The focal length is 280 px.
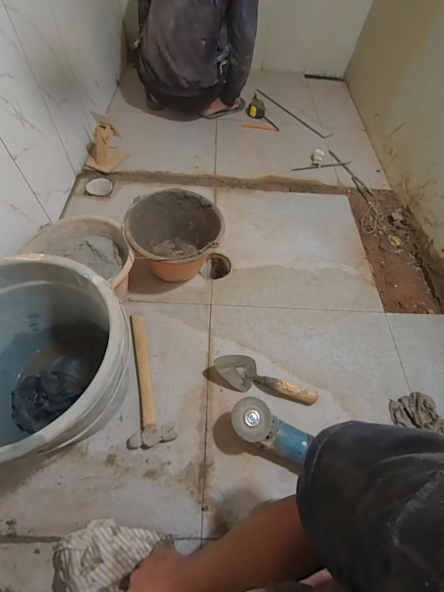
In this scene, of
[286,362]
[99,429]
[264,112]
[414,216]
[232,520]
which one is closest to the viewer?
[232,520]

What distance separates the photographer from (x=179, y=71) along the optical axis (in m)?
1.08

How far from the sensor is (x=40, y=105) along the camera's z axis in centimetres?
78.5

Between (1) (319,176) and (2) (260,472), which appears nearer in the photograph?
(2) (260,472)

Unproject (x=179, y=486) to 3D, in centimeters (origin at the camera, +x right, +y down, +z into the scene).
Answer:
(-8.6, 38.8, 56.4)

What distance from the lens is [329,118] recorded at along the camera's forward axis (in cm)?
138.6

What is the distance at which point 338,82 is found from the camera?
1613 millimetres

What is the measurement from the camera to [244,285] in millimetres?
833

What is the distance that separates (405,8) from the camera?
50.95 inches

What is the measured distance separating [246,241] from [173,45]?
2.581ft

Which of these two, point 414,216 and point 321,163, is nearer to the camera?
point 414,216

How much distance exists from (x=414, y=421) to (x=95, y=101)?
157.2 centimetres

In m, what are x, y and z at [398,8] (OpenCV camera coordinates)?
(0.842, -1.378, 1.327)

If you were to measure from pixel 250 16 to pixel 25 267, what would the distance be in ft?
3.87

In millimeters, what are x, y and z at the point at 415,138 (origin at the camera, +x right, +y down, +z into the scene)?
(767, -622, 1097)

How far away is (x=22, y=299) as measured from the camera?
540 millimetres

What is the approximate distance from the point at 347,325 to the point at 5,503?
871 millimetres

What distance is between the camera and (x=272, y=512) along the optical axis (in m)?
0.51

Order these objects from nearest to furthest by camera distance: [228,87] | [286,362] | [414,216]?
[286,362], [414,216], [228,87]

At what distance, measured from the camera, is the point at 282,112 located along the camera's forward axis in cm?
137.8

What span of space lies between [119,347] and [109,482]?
0.34m

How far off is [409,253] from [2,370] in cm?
124.2

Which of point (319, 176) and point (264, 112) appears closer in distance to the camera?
point (319, 176)
